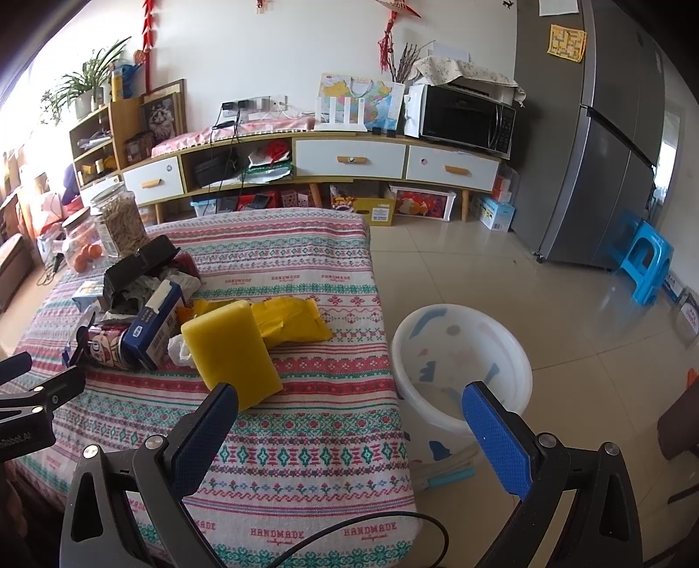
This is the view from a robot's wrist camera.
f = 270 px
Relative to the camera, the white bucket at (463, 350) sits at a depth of 15.2 inches.
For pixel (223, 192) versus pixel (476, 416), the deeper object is pixel (223, 192).
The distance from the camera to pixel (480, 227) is 49.9 inches.
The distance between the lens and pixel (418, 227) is 46.8 inches.
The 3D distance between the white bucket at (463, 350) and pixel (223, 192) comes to 46.6 inches.
